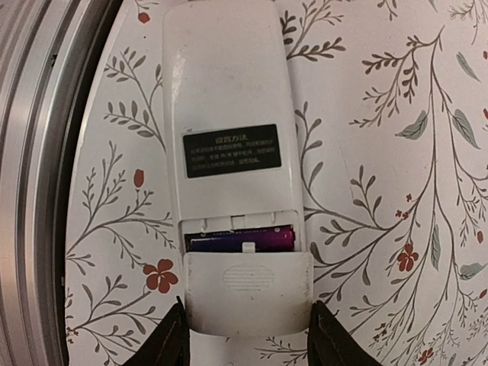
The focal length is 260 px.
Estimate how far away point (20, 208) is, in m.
0.117
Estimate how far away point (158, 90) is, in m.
0.117
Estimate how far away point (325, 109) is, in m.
0.118
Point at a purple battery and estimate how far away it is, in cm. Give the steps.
Position in the image: (240, 240)
Edges: (184, 240), (294, 238)
Size in pixels = sqrt((294 - 184)^2 + (240 - 238)^2) = 110 px
True size ≈ 4.5 cm
Depth = focal length * true size / size in pixels = 260 * 4.5 / 110 = 10.6 cm
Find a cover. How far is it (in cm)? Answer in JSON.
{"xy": [247, 293], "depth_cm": 9.2}
